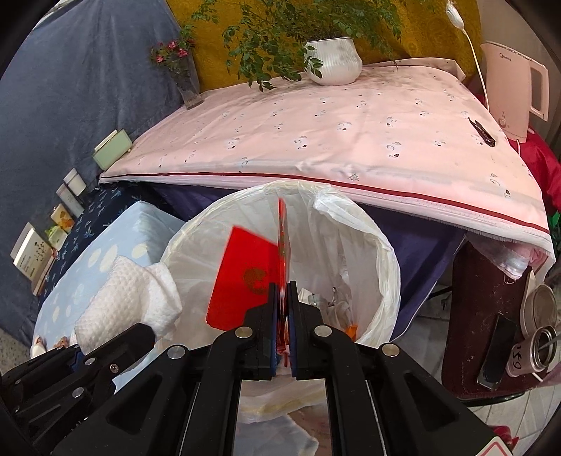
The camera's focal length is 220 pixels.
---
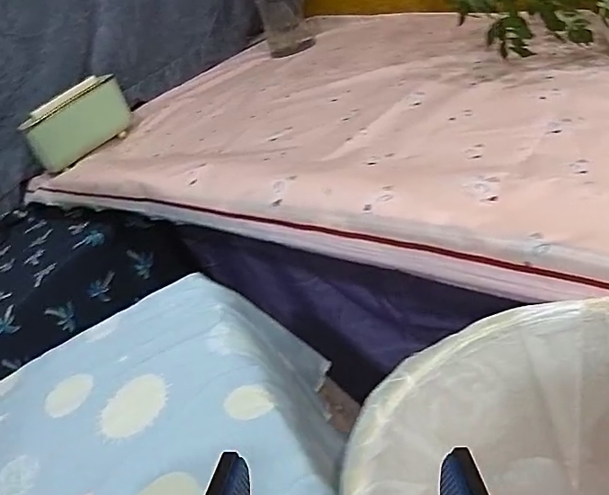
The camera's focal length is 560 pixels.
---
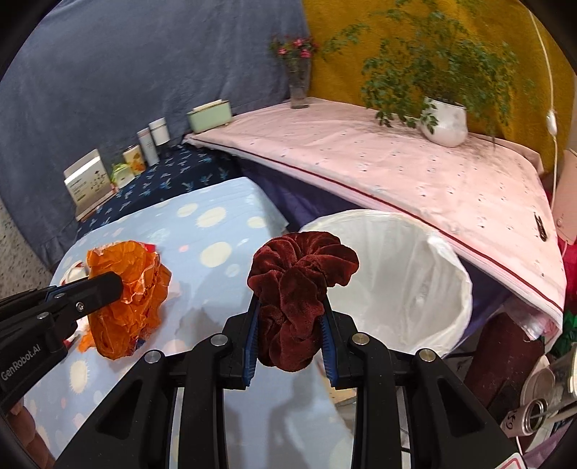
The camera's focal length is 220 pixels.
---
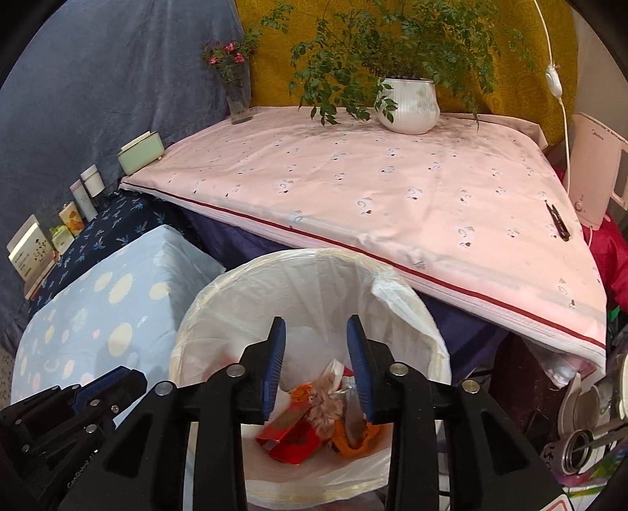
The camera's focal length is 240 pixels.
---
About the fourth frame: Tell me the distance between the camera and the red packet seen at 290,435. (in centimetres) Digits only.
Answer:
23.5
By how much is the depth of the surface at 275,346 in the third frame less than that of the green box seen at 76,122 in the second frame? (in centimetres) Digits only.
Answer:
83.0
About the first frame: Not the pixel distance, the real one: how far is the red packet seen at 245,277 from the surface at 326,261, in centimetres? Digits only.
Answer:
18.8
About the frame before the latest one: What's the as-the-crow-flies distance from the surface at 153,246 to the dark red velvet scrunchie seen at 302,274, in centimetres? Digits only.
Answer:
35.4
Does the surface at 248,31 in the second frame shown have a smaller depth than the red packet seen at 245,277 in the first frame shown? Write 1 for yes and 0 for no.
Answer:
0
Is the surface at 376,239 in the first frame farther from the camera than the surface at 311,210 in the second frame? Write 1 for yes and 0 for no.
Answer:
0
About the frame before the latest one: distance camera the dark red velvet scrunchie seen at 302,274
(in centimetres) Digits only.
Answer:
10.1
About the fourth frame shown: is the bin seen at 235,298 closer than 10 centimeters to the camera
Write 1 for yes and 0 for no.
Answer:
0
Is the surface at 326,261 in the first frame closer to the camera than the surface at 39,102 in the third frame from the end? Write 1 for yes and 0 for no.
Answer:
1
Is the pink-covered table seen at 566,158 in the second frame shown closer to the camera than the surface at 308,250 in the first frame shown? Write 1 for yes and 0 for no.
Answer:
0
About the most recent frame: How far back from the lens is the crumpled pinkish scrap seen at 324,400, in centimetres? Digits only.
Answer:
26.9
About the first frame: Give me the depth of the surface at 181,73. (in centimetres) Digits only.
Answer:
75.3
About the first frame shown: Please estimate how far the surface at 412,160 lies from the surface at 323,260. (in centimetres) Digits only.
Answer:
18.1
